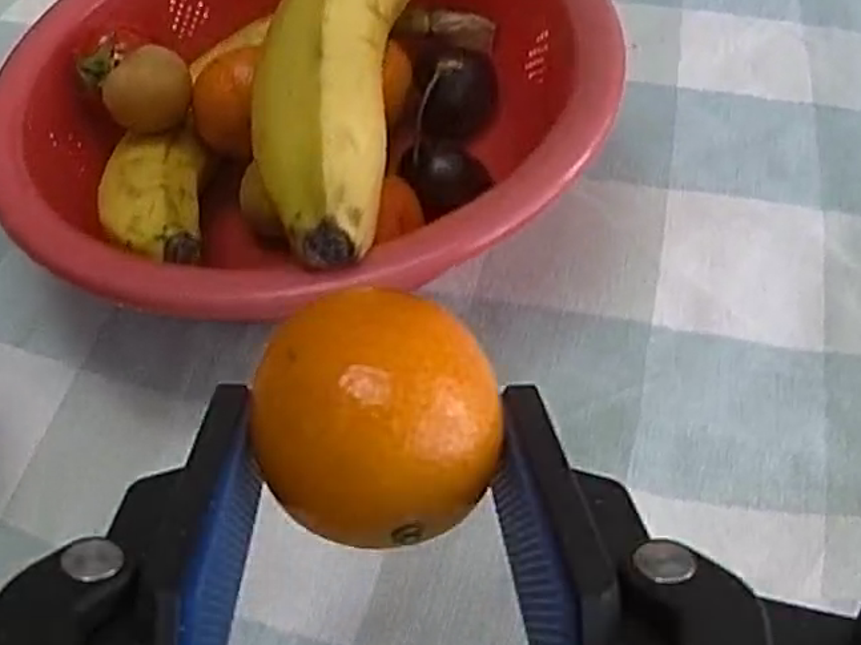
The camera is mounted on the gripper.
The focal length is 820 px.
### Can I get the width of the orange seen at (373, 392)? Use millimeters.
Just about 34 millimeters.

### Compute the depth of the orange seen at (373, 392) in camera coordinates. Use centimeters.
Somewhere near 10.1 centimeters.

